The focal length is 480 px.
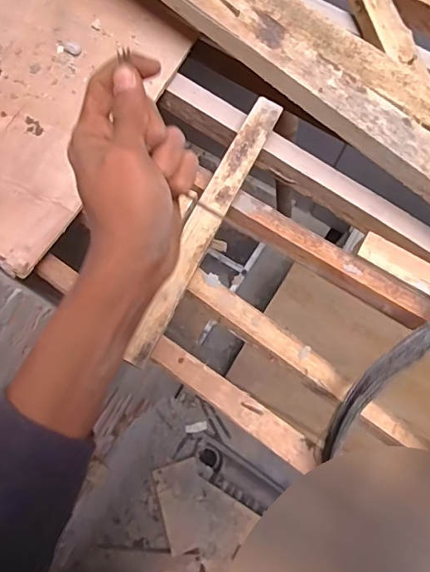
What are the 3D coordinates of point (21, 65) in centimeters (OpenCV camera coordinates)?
(-27.2, -31.1, 63.6)

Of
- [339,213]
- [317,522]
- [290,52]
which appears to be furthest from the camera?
[317,522]

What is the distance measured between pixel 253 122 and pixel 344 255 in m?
0.202

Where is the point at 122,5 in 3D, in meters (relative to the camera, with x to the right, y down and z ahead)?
(-0.138, -0.417, 0.665)

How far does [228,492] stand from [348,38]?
1.823 m

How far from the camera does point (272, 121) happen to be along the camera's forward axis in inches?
23.30

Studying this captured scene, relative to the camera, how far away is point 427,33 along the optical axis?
0.735 meters

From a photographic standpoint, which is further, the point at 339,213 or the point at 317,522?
the point at 317,522

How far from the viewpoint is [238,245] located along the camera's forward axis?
2.500 metres

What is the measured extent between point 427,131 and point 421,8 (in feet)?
1.028

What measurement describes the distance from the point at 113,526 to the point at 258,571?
545 millimetres

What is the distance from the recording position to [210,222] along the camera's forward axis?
55.1 centimetres

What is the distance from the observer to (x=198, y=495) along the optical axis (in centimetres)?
192.0

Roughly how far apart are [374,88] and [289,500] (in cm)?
168.7

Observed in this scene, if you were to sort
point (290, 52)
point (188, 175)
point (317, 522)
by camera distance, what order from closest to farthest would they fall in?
point (188, 175) → point (290, 52) → point (317, 522)

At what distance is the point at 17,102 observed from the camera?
626 millimetres

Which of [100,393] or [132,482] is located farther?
[132,482]

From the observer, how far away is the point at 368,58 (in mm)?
577

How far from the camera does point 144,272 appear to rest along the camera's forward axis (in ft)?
0.841

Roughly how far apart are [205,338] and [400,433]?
73.45 inches

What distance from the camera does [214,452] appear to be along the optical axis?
222.3cm

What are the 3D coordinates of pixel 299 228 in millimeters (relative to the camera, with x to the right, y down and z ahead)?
(109, -78, 621)

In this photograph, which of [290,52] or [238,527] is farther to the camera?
[238,527]
